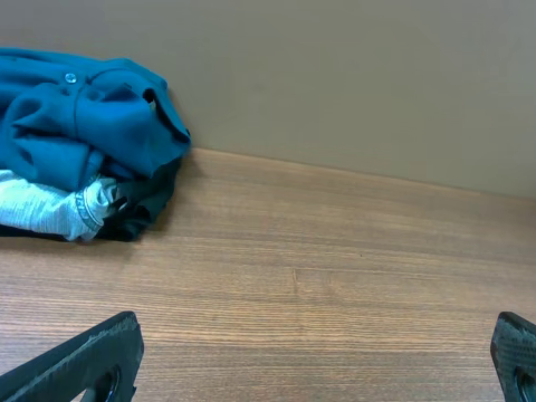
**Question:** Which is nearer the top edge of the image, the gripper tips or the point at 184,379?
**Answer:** The gripper tips

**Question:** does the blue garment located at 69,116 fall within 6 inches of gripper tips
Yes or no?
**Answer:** No

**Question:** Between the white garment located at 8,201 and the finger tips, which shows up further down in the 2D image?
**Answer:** The finger tips

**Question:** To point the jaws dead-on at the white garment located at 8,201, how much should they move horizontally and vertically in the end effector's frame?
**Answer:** Left 10.4 inches; down 2.4 inches

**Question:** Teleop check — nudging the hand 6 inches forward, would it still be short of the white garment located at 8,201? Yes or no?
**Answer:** Yes

